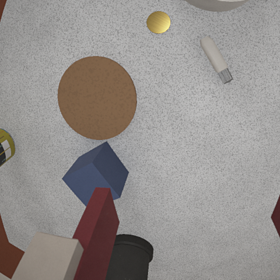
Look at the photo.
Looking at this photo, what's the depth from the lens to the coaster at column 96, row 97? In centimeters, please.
22.9 cm or so.
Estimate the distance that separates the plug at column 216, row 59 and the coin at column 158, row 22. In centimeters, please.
Approximately 7.3 cm.
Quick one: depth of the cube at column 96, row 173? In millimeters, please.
Its depth is about 214 mm.
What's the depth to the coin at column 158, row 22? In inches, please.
7.3 in.
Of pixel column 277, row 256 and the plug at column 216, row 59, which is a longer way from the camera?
Looks like pixel column 277, row 256.
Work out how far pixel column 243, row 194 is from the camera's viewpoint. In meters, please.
Maybe 0.260 m.
